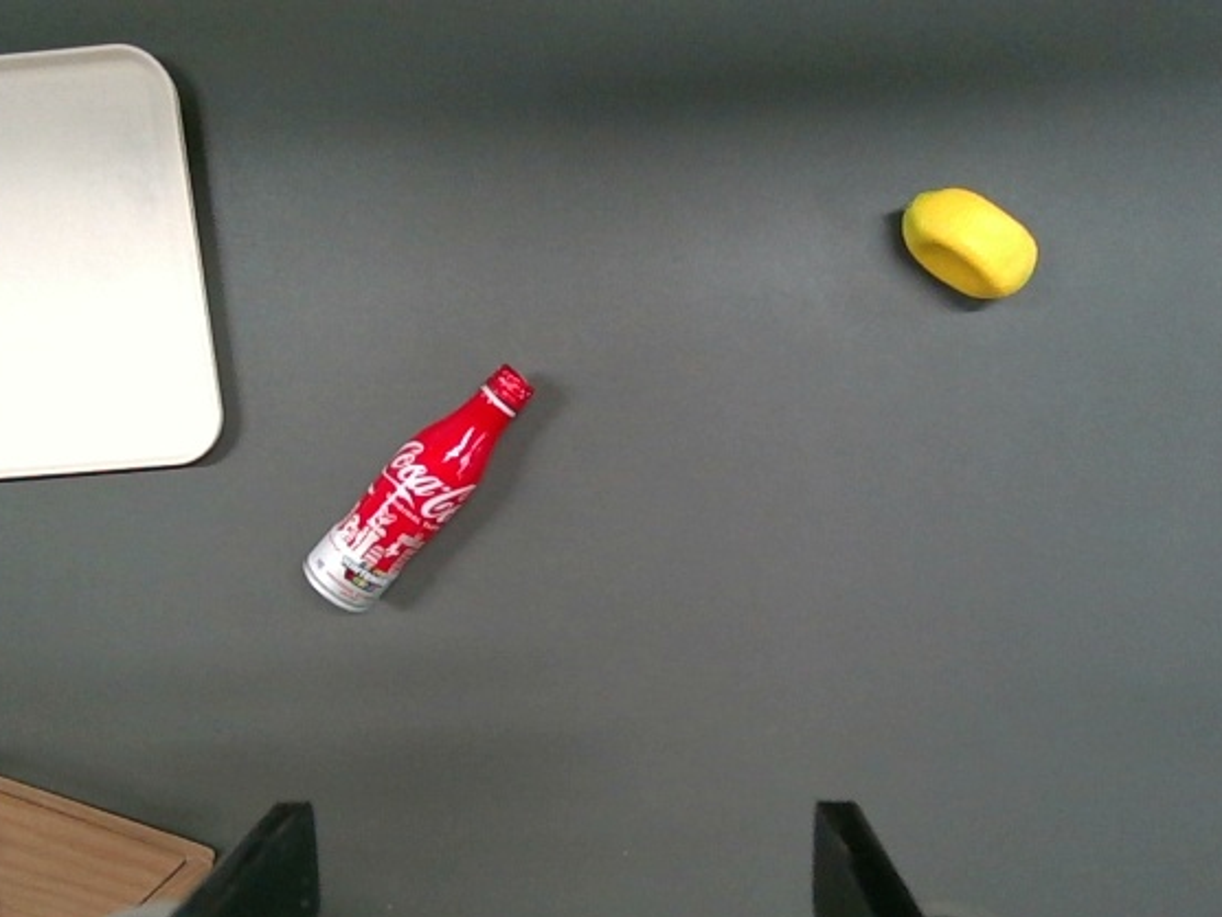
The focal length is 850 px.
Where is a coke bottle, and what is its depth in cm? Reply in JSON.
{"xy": [417, 494], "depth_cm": 51.9}
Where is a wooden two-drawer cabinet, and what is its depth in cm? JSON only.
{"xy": [7, 876], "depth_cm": 53.8}
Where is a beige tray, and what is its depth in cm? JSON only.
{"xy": [34, 264], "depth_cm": 56.6}
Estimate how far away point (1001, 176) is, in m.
0.54
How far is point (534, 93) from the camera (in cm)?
54.4
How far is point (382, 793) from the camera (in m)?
0.61
